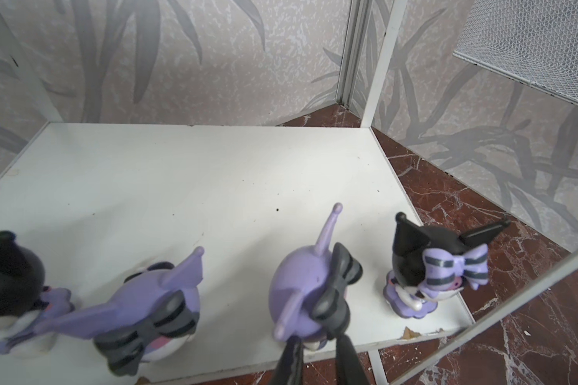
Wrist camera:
If the robot's rightward approach in the camera view was meant to end in line with the purple-eared figurine @ (142, 324), which error did it make, overshot or stopped short?
Overshot.
Turning the photo upside down by spinning it 180 degrees, on which side would the purple-eared figurine @ (142, 324) appear, right or left?
Right.
